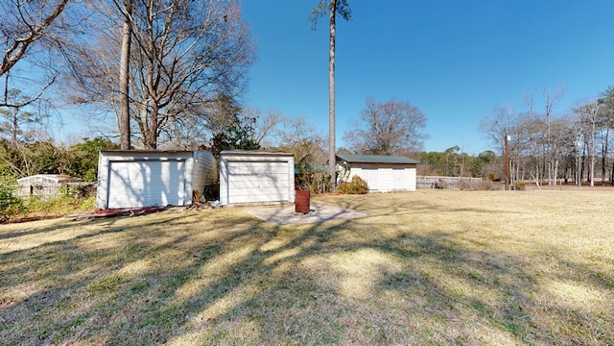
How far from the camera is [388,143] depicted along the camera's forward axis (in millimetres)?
28656

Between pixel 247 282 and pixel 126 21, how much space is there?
34.4 feet

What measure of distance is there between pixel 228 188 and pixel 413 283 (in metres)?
7.71

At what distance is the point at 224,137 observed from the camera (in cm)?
1509

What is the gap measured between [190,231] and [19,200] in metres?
6.09

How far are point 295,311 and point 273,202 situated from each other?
25.4ft

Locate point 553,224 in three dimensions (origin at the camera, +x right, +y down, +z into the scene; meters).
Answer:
(5.95, 1.24, 5.58)

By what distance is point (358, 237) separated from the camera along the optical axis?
4551mm

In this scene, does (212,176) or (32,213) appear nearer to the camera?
(32,213)

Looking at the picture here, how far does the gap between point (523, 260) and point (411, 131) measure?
28641mm

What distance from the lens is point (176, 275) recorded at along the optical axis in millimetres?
2908

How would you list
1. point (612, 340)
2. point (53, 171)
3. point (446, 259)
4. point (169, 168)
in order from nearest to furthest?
1. point (612, 340)
2. point (446, 259)
3. point (169, 168)
4. point (53, 171)

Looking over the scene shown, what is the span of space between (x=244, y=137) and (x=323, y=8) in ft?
31.2

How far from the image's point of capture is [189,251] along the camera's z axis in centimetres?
380

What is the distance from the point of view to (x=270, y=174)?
9734 millimetres

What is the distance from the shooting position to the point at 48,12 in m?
4.75

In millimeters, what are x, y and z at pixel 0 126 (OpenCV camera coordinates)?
(-15667, -2378, 11797)

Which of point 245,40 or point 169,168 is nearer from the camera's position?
point 169,168

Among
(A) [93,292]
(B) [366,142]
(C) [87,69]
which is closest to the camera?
(A) [93,292]

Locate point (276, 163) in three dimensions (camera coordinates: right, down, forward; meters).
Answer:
(-1.29, -0.39, 9.84)

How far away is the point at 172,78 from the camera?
1186 centimetres

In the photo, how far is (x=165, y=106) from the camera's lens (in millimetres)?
12391

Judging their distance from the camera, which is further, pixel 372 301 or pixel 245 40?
pixel 245 40
